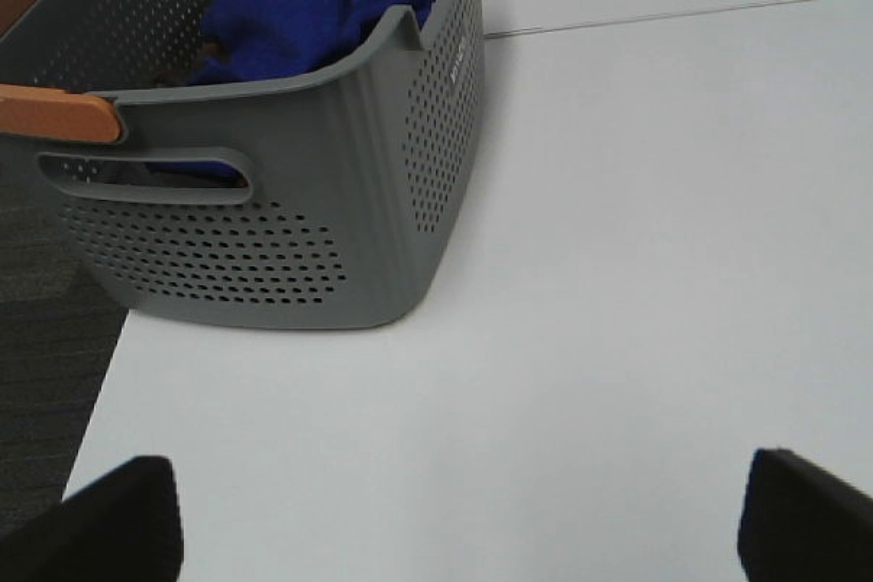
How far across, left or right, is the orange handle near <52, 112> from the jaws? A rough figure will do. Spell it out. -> Seven inches left.
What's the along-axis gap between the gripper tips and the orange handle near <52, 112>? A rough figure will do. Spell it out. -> Ten inches.
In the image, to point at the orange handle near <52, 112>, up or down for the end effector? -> Up.
